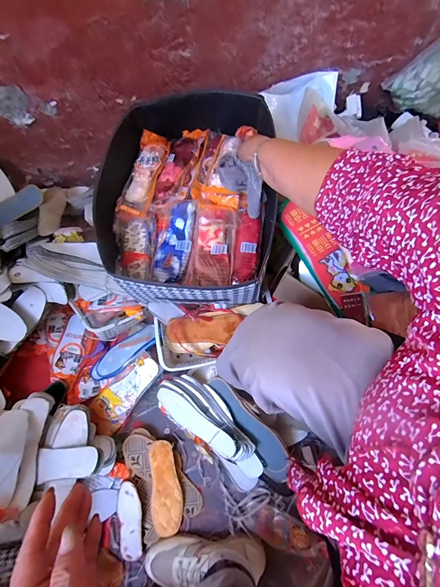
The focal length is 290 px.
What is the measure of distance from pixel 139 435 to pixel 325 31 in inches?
46.73

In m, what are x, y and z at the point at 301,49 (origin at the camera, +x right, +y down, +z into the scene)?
(0.233, -0.701, 0.831)

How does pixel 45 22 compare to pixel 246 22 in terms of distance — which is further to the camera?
pixel 246 22

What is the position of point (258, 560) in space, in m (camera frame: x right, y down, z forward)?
(0.077, 0.540, 0.586)

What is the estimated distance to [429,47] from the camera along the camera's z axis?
3.111 ft

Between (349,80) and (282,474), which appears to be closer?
(282,474)

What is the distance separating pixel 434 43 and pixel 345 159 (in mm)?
1041

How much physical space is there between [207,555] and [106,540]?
229 millimetres

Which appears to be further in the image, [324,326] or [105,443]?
[105,443]

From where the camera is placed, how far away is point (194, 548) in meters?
0.594

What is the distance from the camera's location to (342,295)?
0.531 meters

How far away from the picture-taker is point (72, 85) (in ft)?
2.348

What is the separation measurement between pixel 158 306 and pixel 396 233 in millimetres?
546

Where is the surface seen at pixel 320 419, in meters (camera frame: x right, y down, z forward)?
(0.120, 0.150, 0.346)

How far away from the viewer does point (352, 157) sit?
340 mm

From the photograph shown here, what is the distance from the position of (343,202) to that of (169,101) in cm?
50.5

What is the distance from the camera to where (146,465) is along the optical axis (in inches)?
26.26

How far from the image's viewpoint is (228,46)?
0.758m

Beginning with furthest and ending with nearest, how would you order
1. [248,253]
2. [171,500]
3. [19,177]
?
[19,177], [171,500], [248,253]

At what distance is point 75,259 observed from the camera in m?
0.684

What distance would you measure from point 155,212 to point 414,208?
0.524 metres

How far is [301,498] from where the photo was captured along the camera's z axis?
0.915 feet

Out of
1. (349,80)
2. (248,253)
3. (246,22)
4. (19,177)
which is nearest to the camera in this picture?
(248,253)
